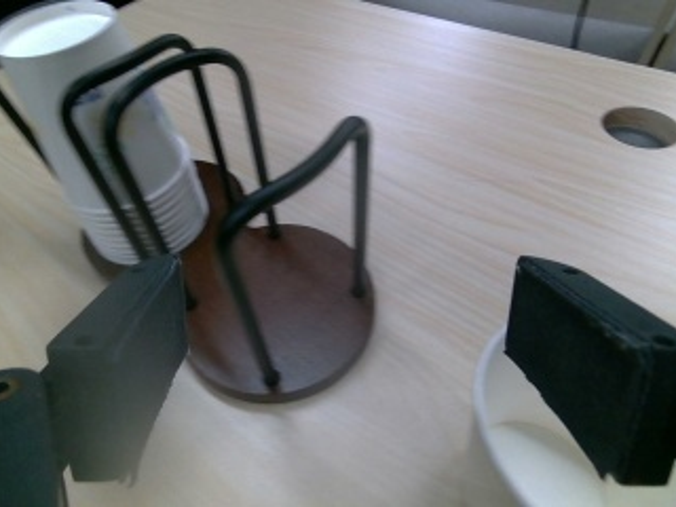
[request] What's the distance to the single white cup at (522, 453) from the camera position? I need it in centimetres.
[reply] It's about 20.1 cm away.
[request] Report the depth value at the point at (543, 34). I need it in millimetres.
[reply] Looks like 1389 mm.
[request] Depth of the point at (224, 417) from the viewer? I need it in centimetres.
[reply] It's 21.4 cm away.
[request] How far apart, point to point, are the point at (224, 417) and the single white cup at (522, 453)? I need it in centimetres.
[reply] I'd say 13.3 cm.
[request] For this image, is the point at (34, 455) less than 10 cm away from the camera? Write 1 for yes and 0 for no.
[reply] 1
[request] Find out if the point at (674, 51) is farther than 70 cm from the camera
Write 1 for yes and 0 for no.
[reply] 1
